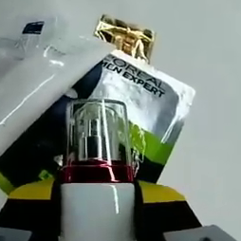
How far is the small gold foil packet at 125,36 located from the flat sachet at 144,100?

3.2 inches

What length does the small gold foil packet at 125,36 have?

2.6 inches

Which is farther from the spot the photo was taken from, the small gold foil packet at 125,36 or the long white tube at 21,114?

the small gold foil packet

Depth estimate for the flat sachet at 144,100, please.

6.5 inches

